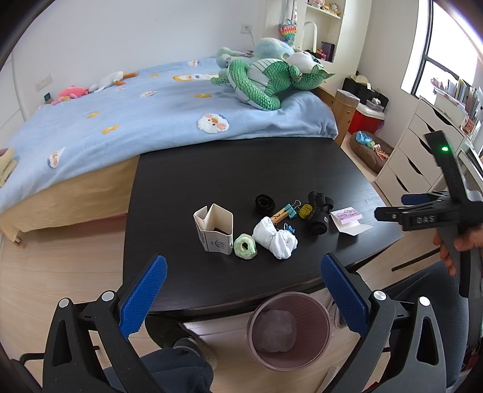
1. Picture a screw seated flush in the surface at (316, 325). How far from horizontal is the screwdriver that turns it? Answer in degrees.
4
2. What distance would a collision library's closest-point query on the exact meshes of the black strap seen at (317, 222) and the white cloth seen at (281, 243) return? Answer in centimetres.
4.6
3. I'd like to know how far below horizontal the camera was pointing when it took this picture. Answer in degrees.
49
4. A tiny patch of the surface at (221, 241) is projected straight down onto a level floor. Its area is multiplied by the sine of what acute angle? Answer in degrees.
1
